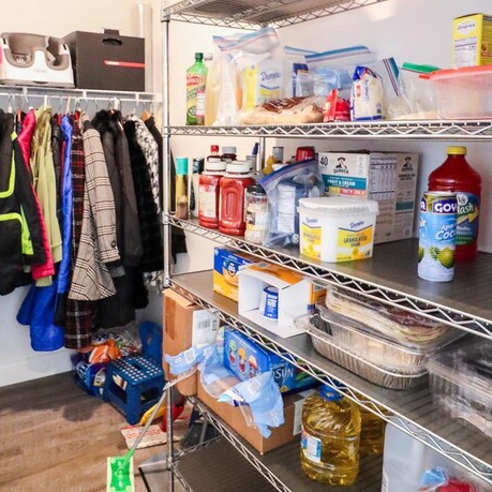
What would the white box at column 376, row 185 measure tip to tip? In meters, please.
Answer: 0.26 m
